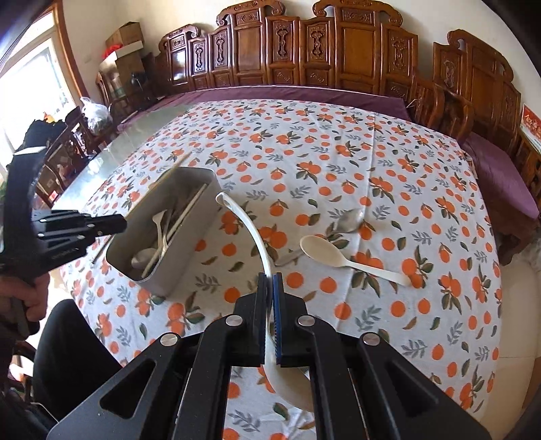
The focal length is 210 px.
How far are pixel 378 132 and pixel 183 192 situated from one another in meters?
0.481

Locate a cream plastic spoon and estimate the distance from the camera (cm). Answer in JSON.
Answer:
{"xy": [338, 256], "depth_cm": 25.5}

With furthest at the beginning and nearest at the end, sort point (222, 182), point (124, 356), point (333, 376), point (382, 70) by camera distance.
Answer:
point (382, 70), point (222, 182), point (124, 356), point (333, 376)

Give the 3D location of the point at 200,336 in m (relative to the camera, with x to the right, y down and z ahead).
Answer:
(-0.027, 0.043, 0.071)

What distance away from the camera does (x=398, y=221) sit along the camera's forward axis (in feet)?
0.916

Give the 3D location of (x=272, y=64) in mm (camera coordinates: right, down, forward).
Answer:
(17, -1047, 1033)

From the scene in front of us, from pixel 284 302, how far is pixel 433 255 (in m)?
0.273

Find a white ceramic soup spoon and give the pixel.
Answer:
[252, 230]

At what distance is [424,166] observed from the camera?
34.8cm

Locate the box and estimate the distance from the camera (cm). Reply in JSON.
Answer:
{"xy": [189, 250], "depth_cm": 28.3}

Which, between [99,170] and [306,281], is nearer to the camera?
[306,281]

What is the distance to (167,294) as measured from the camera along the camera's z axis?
0.254m

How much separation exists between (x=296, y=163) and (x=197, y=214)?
8.34 inches

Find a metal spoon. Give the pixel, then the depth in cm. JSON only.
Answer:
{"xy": [347, 220], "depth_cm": 28.7}

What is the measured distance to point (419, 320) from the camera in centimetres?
19.0

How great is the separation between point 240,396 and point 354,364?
18.4 centimetres

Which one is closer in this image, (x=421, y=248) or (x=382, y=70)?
(x=421, y=248)

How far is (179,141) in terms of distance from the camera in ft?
1.721

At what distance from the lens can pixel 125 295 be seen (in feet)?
0.851

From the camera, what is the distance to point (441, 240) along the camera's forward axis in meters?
0.245

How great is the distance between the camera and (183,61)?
1.217 m
